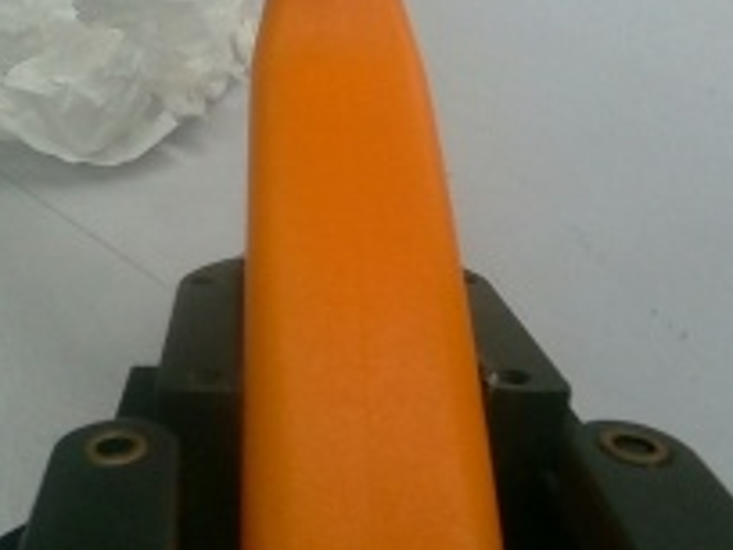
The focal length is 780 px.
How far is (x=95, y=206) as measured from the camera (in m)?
0.222

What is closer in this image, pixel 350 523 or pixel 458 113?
pixel 350 523

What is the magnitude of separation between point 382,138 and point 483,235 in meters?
0.140

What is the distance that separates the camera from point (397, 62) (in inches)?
3.92

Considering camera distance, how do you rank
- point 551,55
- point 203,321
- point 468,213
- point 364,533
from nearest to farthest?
point 364,533, point 203,321, point 468,213, point 551,55

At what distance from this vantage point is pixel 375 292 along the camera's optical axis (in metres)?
0.081

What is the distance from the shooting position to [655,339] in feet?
0.690

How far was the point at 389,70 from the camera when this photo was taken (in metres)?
0.098

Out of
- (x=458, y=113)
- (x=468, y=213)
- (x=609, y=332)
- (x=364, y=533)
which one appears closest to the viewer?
(x=364, y=533)

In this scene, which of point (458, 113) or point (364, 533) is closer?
point (364, 533)

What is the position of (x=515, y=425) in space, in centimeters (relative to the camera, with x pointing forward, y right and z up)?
(8.0, 1.4, -1.5)

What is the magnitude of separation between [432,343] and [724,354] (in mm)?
155

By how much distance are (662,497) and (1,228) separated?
0.197 metres

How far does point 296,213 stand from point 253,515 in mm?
33

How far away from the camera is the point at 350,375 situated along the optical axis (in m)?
0.076

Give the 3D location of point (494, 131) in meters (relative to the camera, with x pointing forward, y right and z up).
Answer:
(0.258, 0.040, 0.046)

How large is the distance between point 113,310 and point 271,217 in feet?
0.419

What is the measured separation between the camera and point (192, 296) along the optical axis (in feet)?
0.310

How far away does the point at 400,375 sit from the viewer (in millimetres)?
76

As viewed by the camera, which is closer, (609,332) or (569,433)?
(569,433)

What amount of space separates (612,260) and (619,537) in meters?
0.171

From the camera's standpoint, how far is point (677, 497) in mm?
68

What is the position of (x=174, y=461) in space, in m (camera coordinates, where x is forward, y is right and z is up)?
(0.068, -0.017, -0.017)
